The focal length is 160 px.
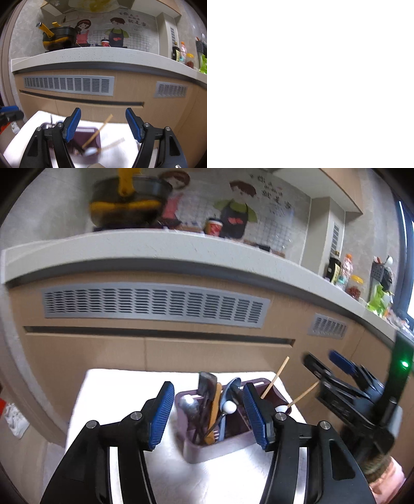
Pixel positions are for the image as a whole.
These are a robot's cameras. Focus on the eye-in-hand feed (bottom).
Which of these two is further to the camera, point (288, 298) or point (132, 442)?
point (288, 298)

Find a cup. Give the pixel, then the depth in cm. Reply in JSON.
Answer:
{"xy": [213, 227], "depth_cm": 63.2}

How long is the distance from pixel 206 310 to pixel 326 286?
0.354 metres

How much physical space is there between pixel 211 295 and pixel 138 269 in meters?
0.164

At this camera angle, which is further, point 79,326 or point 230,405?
point 79,326

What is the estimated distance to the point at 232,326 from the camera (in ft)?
1.264

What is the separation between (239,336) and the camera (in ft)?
1.379

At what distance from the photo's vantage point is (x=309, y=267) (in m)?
0.811

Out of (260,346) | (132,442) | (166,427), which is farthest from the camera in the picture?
(260,346)

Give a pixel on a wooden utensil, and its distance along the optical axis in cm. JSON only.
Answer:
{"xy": [214, 411], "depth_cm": 23.4}

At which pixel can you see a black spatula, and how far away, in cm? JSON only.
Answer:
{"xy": [207, 382], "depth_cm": 22.4}

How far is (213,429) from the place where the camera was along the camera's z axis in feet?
0.776

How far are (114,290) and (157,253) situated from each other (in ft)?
0.402

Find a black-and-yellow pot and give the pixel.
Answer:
(127,206)

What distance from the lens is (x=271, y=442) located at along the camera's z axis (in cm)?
6.6

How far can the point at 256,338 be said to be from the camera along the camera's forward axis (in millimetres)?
435

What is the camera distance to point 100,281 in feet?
0.856

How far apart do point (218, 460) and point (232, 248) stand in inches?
15.66

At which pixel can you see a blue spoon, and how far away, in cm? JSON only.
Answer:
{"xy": [229, 390], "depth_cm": 23.0}

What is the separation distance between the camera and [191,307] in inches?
13.31

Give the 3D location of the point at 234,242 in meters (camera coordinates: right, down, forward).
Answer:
(0.052, -0.191, 0.258)

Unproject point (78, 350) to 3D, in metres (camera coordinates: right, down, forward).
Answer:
(-0.348, 0.022, 0.326)

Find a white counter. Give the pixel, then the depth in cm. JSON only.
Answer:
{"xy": [155, 245], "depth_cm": 23.4}
